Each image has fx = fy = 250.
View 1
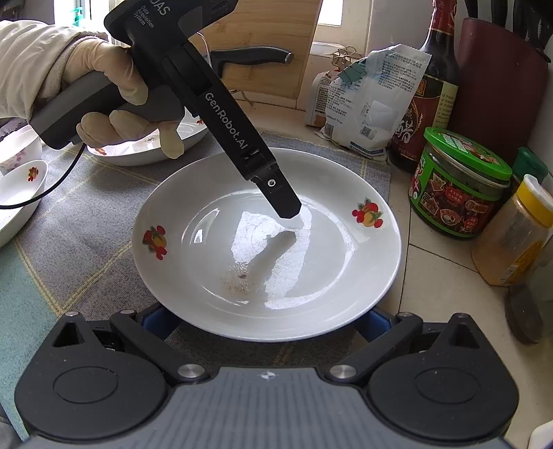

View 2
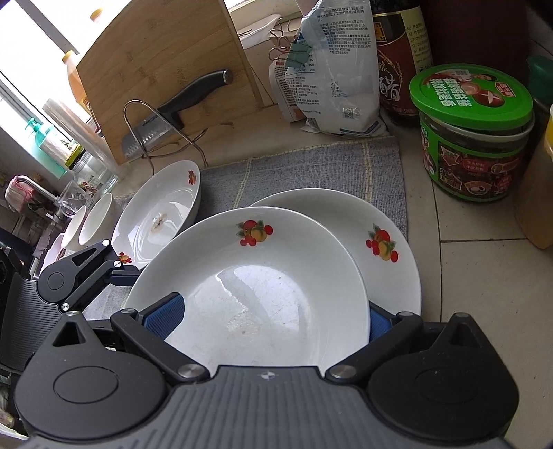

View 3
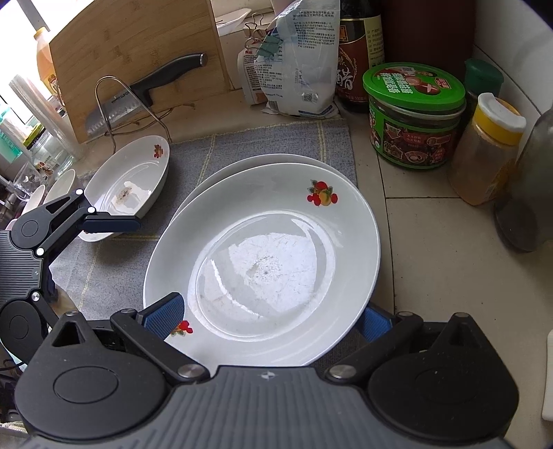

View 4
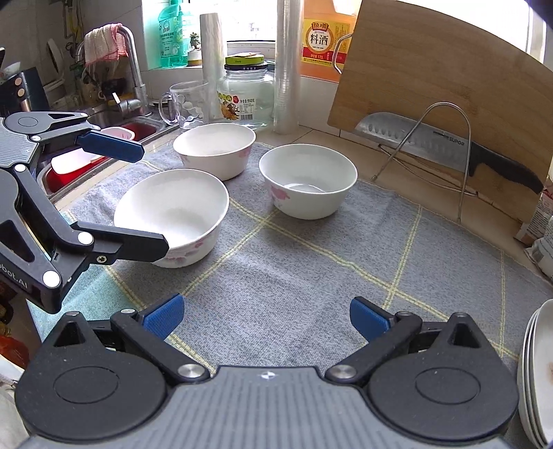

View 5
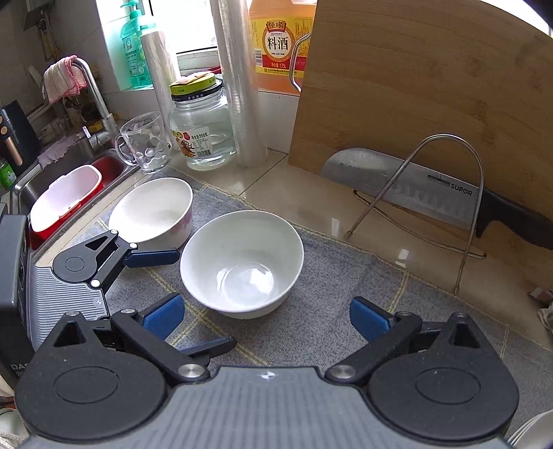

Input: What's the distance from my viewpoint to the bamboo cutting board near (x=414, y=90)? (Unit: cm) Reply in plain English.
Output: Estimated at 18.1 centimeters.
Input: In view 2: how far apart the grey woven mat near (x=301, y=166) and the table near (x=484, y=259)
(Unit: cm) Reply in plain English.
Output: approx 19.9 centimeters
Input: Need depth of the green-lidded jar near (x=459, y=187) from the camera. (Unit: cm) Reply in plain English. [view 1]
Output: It's about 17.1 centimeters away.
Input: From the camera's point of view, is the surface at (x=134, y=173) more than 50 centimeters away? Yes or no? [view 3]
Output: no
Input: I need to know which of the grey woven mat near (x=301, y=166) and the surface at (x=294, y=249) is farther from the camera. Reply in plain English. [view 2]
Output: The grey woven mat near (x=301, y=166) is further.
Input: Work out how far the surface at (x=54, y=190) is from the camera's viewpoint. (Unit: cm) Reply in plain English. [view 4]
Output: The surface at (x=54, y=190) sits about 38.2 centimeters away.
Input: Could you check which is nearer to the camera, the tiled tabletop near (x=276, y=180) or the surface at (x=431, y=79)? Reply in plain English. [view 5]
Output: That would be the surface at (x=431, y=79).
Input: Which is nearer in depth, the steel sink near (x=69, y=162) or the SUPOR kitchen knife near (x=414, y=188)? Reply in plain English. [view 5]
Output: The SUPOR kitchen knife, I think.
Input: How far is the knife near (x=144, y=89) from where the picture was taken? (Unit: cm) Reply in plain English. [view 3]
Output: It's roughly 29.1 centimeters from the lens.
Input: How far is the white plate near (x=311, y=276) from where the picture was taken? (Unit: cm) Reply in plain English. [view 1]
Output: About 15.1 centimeters from the camera.
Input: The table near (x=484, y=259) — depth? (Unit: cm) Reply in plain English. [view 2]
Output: Roughly 13.3 centimeters.
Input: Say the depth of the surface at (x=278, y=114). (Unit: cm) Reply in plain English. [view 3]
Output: Maybe 32.0 centimeters.
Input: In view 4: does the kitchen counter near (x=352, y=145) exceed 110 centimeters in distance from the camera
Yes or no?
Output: no
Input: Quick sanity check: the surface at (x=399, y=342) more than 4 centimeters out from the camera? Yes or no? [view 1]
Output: yes
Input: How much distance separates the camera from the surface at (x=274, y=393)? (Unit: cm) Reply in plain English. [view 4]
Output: It's roughly 4.9 centimeters from the lens.
